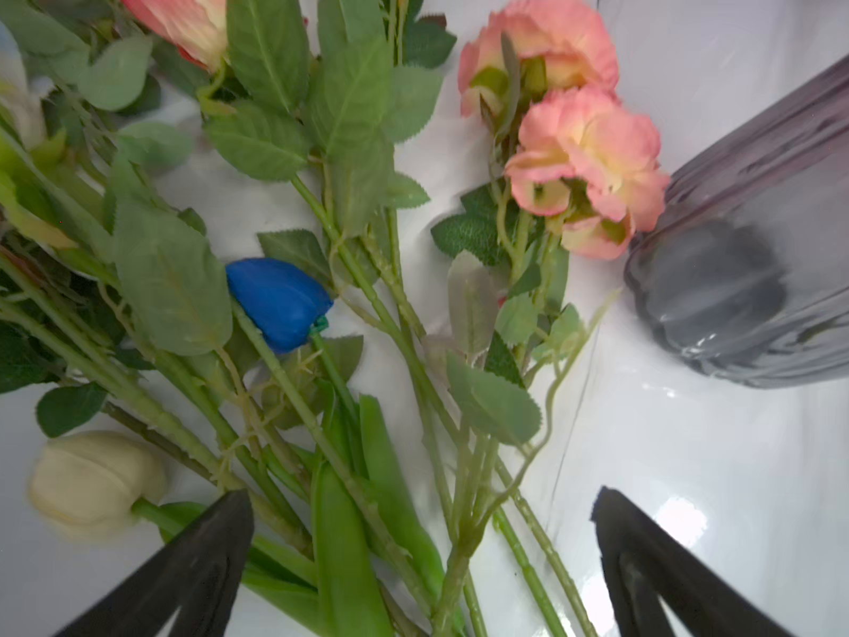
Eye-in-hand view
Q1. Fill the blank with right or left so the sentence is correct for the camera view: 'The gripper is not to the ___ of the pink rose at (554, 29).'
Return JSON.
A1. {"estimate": "right"}

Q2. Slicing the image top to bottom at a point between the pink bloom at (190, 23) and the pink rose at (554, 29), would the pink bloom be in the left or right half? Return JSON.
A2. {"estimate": "left"}

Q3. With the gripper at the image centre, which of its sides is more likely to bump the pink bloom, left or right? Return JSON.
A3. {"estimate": "left"}

